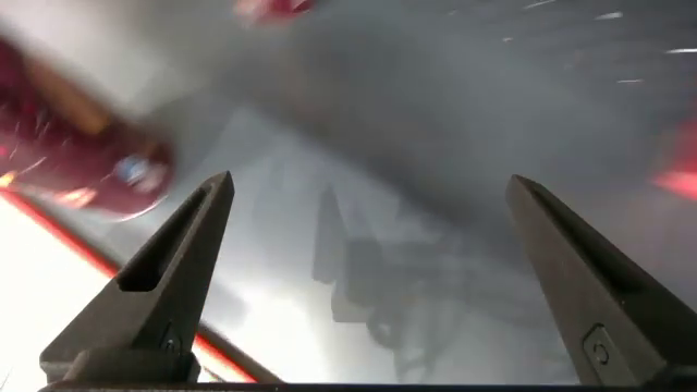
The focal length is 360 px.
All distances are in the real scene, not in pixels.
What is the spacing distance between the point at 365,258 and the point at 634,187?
0.211m

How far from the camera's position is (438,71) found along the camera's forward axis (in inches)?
12.00

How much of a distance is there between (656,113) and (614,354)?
0.306 m

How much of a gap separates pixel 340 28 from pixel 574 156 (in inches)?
8.88

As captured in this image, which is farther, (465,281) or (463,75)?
(463,75)

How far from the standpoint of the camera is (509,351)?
22.9 centimetres

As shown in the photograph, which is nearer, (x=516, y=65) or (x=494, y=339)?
(x=494, y=339)

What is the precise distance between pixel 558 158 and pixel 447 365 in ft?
0.583

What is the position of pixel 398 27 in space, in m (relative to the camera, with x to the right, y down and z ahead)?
(0.046, -0.152, 0.322)

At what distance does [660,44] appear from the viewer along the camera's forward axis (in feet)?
1.016

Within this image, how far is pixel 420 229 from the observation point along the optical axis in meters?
0.257

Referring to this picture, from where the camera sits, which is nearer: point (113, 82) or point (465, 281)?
point (465, 281)

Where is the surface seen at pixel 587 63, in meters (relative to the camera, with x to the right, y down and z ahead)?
(0.207, -0.113, 0.304)

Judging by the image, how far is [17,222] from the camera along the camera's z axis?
26.7cm

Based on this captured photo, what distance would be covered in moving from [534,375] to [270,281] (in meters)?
0.182

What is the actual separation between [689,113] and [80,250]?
0.486 meters

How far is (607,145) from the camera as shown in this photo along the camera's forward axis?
278 mm

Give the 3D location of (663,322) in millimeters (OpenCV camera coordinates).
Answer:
(62, 25, 69)

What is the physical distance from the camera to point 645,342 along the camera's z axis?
0.066 metres

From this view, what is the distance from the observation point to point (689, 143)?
25.9cm

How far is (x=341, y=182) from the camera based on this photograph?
271 mm
